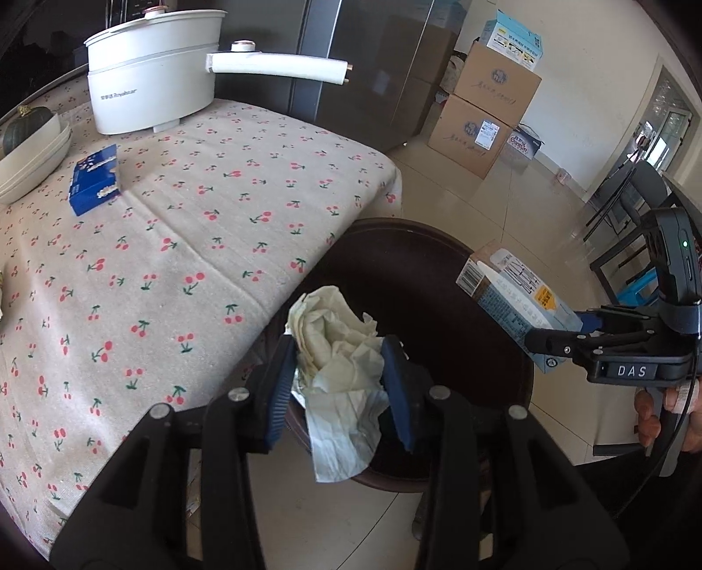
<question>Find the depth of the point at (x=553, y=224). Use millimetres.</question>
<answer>1079mm</answer>
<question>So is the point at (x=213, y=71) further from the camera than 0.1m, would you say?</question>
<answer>yes</answer>
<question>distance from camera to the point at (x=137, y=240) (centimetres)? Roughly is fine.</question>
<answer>16cm</answer>
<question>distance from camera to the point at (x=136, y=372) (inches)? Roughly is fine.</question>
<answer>4in</answer>
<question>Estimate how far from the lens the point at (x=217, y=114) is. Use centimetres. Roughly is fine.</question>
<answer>33cm</answer>
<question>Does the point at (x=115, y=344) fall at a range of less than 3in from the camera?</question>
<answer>no</answer>
